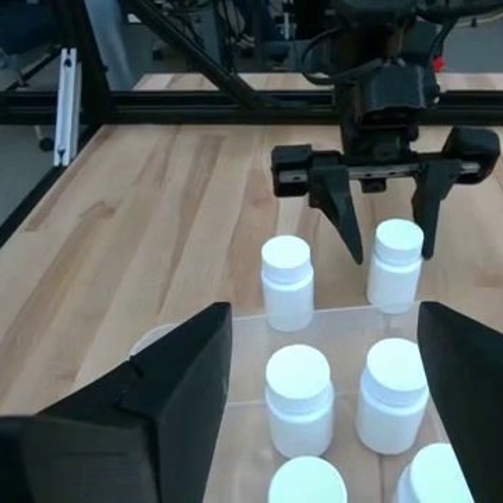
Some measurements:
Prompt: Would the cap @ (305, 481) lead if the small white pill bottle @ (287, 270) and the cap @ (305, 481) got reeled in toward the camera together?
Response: Yes

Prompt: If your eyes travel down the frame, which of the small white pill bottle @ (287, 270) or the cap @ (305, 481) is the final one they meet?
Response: The cap

